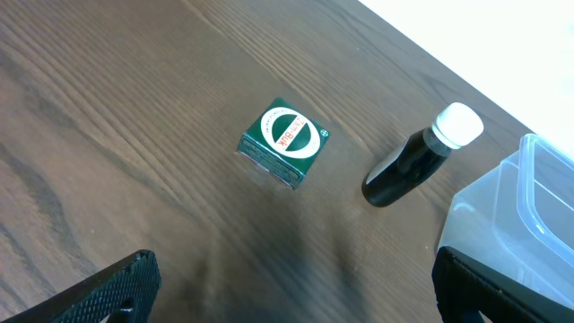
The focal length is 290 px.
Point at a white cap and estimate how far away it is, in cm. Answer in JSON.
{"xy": [457, 126], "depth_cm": 20.9}
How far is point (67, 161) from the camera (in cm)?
19.9
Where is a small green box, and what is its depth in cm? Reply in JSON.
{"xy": [283, 140], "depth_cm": 25.0}
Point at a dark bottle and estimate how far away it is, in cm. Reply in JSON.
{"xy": [415, 161], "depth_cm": 23.6}
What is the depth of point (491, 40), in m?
0.494
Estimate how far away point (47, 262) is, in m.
0.165
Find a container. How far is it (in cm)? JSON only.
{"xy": [508, 225], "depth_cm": 21.5}
